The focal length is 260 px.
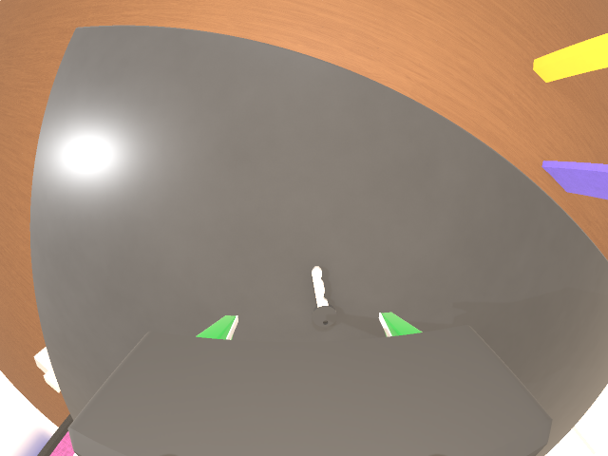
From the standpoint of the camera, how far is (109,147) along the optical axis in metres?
0.16

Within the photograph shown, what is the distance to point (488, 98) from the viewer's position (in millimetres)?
927

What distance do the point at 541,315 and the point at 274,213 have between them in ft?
1.02

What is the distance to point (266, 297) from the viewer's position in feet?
0.60

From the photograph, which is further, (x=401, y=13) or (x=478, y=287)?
(x=401, y=13)

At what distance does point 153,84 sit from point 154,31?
1.97 inches

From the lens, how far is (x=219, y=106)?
155 millimetres

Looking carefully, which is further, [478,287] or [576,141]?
[576,141]

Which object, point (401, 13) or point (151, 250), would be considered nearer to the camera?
point (151, 250)

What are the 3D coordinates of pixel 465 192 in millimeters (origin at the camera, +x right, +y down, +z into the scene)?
(120, -27, 166)

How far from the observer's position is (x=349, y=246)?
0.17m

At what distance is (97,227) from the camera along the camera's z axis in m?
0.17

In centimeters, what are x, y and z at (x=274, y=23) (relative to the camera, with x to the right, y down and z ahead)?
(-13.1, -89.5, 87.7)

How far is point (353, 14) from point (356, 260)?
3.952 feet

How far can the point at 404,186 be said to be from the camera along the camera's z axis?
0.17 meters

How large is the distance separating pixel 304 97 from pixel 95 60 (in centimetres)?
19.7

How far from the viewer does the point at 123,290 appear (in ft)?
0.61

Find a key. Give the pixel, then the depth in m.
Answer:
(322, 303), 0.181 m
